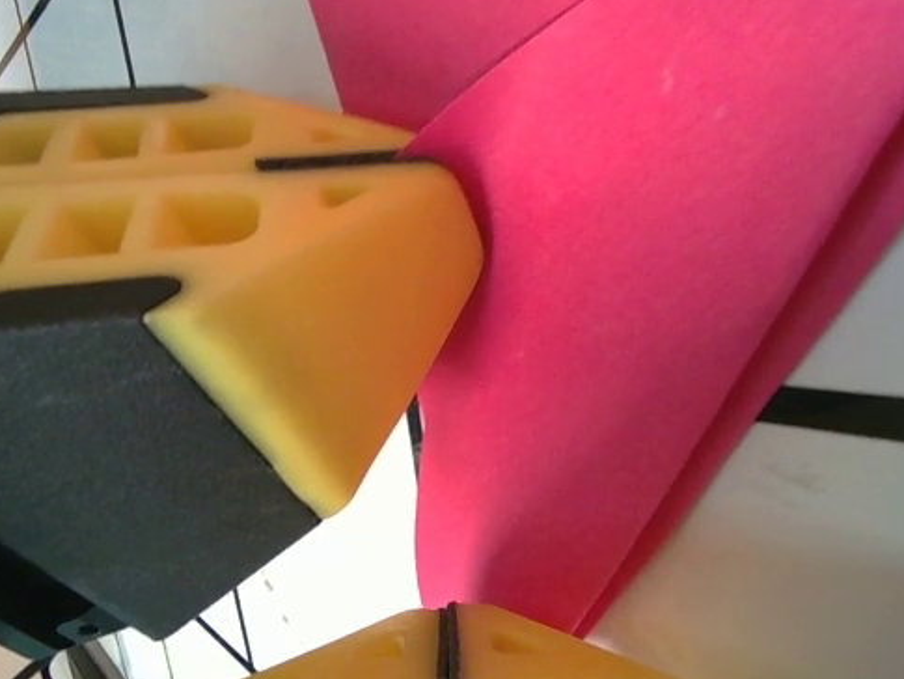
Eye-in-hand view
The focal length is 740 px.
how far left or right do the fingers have to go to be in line with the paper @ <677, 256>
Options: 2 cm left | 2 cm right
-> 2 cm right
How much do I need to move up or down, in my own frame, to center the gripper on the paper @ <677, 256>?
Options: 5 cm up | 5 cm down
-> 5 cm up
